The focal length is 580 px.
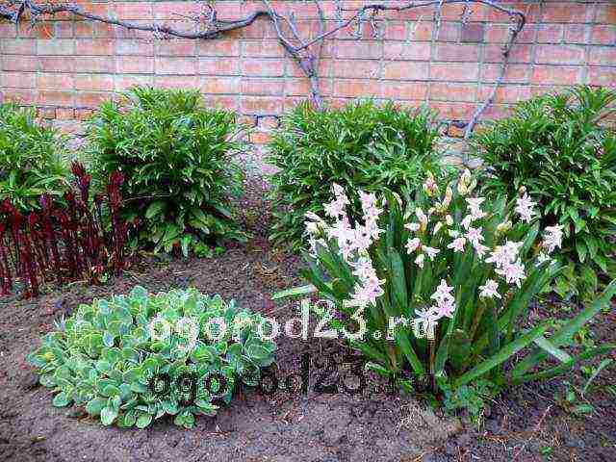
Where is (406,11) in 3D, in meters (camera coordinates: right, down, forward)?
(0.65, -1.45, 3.82)

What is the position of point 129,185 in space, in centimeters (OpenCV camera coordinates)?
(-94, -24, 305)

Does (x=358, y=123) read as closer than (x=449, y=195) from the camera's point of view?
No

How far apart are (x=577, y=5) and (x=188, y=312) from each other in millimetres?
3093

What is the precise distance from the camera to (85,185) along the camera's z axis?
2.73m

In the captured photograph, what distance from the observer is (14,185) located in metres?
3.01

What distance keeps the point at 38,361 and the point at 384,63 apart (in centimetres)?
285

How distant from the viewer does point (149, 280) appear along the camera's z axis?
9.71ft

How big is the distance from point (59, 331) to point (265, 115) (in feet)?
7.75

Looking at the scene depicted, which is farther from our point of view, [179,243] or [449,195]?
[179,243]

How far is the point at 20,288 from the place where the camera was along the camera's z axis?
2.85 m

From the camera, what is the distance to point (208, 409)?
6.31ft

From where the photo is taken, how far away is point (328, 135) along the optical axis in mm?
3049

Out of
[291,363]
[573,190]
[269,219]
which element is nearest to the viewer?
[291,363]

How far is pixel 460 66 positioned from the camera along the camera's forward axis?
3.83m

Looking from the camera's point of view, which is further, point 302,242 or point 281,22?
point 281,22

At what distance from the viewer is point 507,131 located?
3041mm

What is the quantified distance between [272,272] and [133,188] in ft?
2.90

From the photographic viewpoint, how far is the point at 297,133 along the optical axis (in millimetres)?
3277

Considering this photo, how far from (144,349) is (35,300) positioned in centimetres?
102

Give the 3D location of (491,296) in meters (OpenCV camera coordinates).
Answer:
(0.56, 0.20, 1.77)

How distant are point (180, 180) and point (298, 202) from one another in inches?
25.5

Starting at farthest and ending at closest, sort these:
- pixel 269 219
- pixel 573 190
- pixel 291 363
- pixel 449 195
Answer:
1. pixel 269 219
2. pixel 573 190
3. pixel 291 363
4. pixel 449 195
